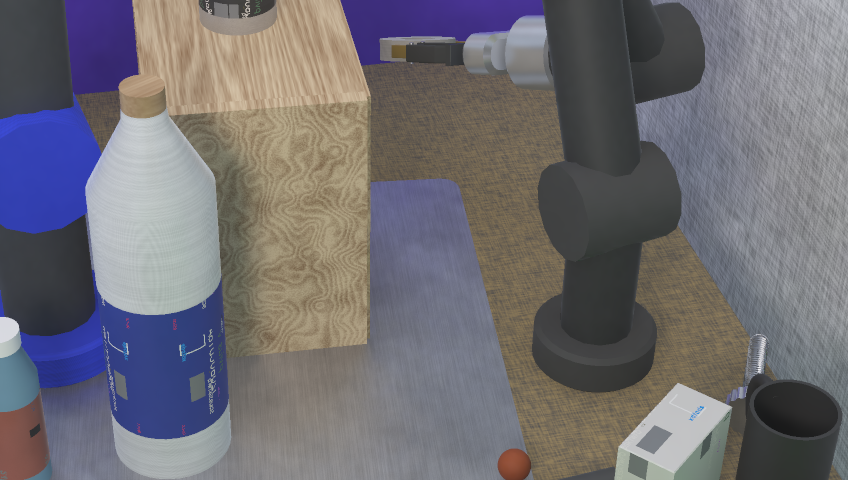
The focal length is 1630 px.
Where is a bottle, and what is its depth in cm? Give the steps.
Position in the image: (159, 290)
Opposite edges: (96, 283), (220, 269)
Span in the image = √((220 − 96)² + (283 − 269)²) = 125 px
Actual span ≈ 8.6 cm
Depth = focal length × actual span / span in the image = 1630 × 8.6 / 125 = 112.1 cm
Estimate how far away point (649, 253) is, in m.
1.463
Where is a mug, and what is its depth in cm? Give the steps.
Position in the image: (791, 418)
Opposite edges: (745, 426), (837, 437)
Span in the image = √((837 − 745)² + (437 − 426)²) = 93 px
Actual span ≈ 6.4 cm
Depth = focal length × actual span / span in the image = 1630 × 6.4 / 93 = 112.2 cm
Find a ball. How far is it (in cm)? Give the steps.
Position in the image: (514, 464)
Opposite edges: (498, 464), (530, 464)
Span in the image = 530 − 498 = 32 px
Actual span ≈ 2.4 cm
Depth = focal length × actual span / span in the image = 1630 × 2.4 / 32 = 122.2 cm
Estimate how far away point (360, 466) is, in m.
1.229
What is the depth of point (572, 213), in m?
1.224
